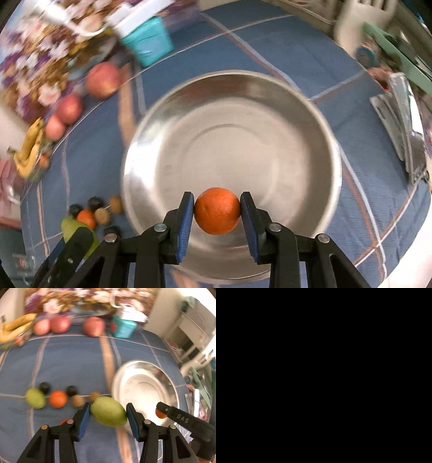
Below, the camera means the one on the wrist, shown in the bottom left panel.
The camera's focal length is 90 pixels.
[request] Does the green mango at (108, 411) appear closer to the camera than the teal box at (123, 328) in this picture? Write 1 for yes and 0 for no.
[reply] 1
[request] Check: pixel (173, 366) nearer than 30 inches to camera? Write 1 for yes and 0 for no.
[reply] 1
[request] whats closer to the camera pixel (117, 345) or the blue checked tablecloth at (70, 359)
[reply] The blue checked tablecloth at (70, 359)
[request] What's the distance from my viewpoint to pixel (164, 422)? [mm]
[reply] About 200 millimeters
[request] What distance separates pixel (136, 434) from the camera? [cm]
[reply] About 6.6 centimeters
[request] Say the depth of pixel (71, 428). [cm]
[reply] About 6.6 centimeters
